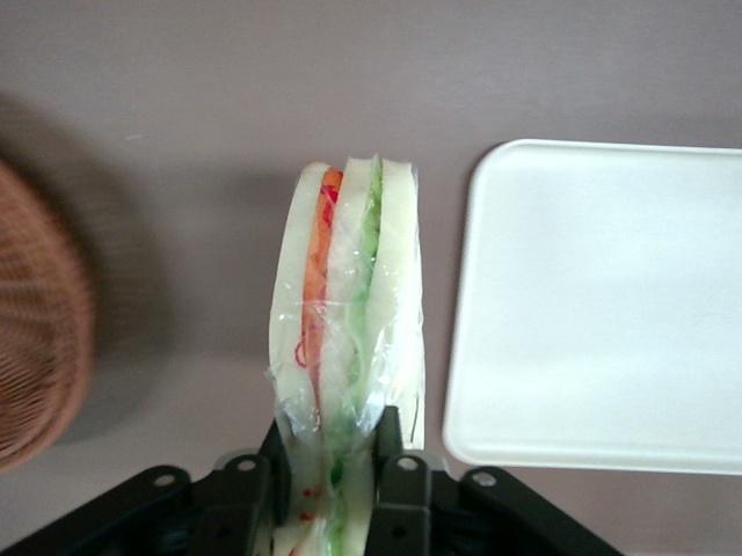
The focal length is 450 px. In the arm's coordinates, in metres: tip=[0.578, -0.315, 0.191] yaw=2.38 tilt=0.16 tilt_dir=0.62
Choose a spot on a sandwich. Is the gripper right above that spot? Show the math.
Sandwich: at (344, 290)
Spot straight below the gripper: (340, 427)
Offset right in the image ≈ 0.004 m
Offset up in the image ≈ 0.056 m
Image right, in the arm's axes = (cos(yaw), sin(yaw)) = (cos(2.38), sin(2.38)) = (-0.724, 0.690)
Image up, in the arm's axes = (-sin(yaw), cos(yaw)) = (-0.690, -0.724)
Move = offset right · image right + offset up · image up = 0.004 · (-0.724, 0.690) + 0.056 · (-0.690, -0.724) = (-0.042, -0.038) m
Goal = tip + move = (0.578, -0.315) + (-0.042, -0.038) = (0.536, -0.353) m
Distance to move = √((-0.042)² + (-0.038)²) = 0.057 m
Lined up (within 0.02 m)? 0.057 ≥ 0.02, so no
